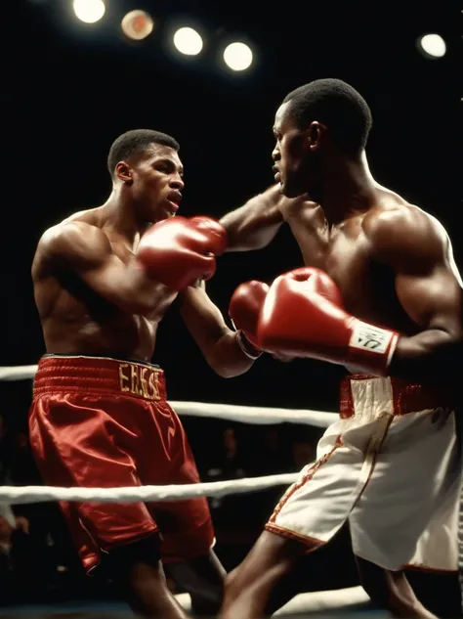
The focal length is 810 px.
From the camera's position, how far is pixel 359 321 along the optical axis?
1.50 metres

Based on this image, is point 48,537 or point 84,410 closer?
point 84,410

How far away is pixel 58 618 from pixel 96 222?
122cm

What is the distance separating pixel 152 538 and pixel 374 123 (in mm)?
3768

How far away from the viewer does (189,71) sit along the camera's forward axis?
5109 mm

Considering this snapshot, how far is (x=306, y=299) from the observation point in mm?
1533

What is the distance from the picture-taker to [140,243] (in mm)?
1978

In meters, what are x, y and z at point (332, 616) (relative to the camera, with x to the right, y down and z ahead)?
(0.29, 0.87, 2.32)

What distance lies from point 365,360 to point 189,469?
853mm

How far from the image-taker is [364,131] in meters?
1.75

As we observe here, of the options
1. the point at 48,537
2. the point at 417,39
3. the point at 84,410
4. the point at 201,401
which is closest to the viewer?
the point at 84,410

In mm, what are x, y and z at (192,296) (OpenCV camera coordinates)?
(-117, -39, 2471)

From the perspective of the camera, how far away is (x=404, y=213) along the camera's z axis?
156 cm

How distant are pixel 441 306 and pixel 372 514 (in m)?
0.43

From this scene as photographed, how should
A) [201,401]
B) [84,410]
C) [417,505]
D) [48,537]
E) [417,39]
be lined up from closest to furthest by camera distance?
[417,505], [84,410], [48,537], [417,39], [201,401]

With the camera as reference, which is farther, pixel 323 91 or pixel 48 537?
pixel 48 537

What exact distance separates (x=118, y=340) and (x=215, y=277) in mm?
3706

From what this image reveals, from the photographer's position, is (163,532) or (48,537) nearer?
(163,532)

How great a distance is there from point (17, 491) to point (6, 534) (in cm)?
189

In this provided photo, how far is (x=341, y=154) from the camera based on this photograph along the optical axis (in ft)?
5.67

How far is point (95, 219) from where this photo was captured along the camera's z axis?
2229mm

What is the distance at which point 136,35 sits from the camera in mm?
4480

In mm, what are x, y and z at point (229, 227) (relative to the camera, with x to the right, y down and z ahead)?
(-7, -221, 2197)
